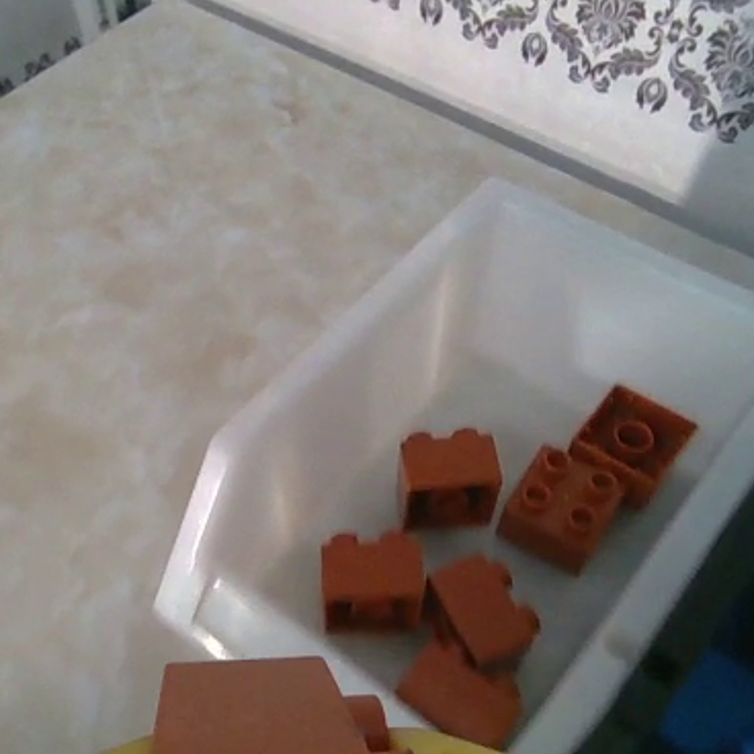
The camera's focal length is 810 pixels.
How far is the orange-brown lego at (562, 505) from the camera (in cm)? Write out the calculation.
True span: about 3.5 cm
Edge pixels: (537, 556), (583, 464)
Apparent span = sqrt((583 - 537)^2 + (556 - 464)^2) = 103 px
Depth = focal length * true span / apparent span = 810 * 3.5 / 103 = 27.5 cm
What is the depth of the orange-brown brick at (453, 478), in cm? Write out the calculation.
True span: about 3.3 cm
Edge pixels: (400, 478), (500, 478)
Apparent span = 500 - 400 = 100 px
Depth = focal length * true span / apparent span = 810 * 3.3 / 100 = 26.7 cm
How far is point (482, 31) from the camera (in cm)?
38.9
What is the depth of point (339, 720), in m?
0.073
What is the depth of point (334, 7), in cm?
44.3
